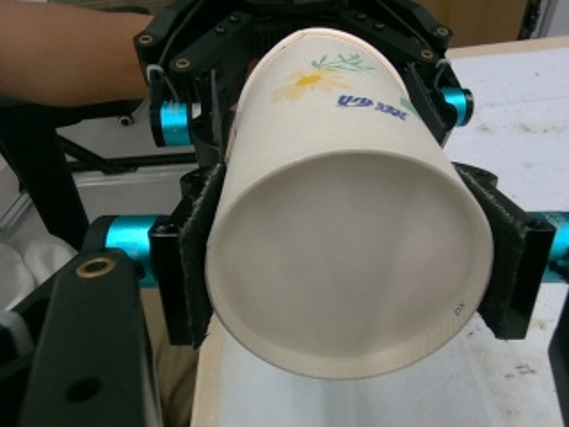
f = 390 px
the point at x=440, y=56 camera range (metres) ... 0.17
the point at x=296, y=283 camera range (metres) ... 0.08
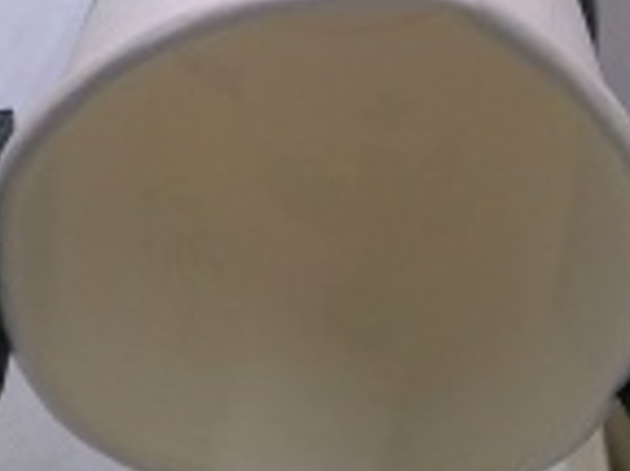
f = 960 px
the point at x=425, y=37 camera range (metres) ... 0.08
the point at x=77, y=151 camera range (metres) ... 0.08
